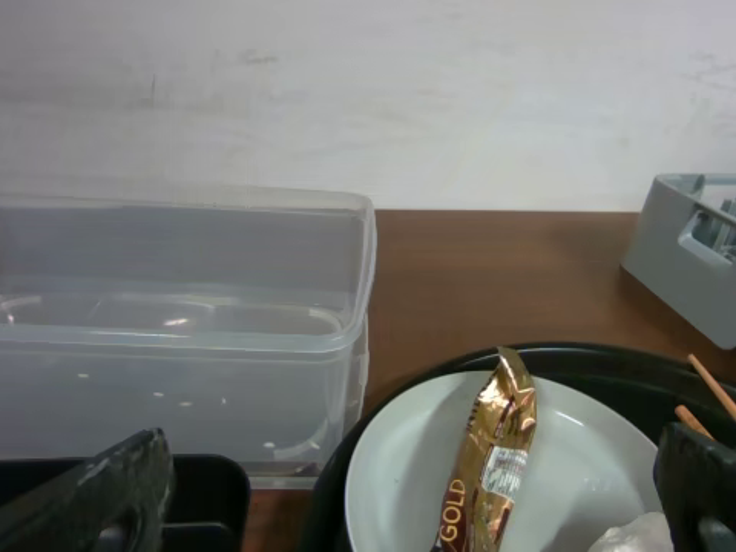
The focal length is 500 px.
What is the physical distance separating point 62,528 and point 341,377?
0.615 feet

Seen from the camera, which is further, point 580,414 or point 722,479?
point 580,414

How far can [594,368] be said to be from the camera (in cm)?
35.9

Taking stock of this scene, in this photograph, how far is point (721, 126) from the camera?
0.615 metres

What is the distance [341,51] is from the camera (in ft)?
1.781

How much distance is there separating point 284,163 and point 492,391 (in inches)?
15.79

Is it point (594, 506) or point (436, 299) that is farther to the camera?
point (436, 299)

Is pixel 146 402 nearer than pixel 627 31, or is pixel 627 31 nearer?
pixel 146 402

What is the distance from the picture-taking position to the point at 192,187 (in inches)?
23.74

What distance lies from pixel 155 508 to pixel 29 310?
403mm

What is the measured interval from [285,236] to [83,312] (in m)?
0.175

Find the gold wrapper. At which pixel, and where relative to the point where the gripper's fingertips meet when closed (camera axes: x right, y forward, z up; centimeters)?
[497, 445], offset (6.4, 17.9, -6.1)

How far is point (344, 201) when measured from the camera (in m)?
0.383

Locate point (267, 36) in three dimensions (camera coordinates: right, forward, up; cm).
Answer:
(-10.3, 53.1, 25.1)

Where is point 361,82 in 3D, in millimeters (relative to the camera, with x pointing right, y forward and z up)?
(-6, 559, 216)

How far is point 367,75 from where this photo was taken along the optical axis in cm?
55.7

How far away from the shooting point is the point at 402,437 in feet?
0.966

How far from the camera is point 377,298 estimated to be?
1.514 ft
